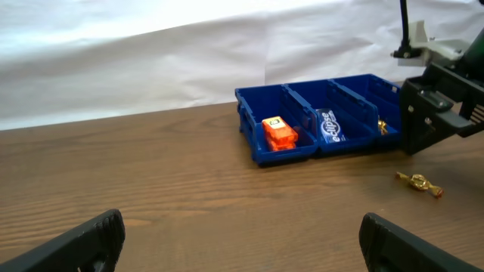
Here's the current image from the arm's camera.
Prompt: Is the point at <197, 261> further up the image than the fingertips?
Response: No.

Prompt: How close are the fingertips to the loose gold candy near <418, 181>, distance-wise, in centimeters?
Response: 34.6cm.

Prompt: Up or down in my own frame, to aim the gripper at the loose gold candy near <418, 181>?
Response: Down.

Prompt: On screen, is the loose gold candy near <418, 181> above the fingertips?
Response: Yes.

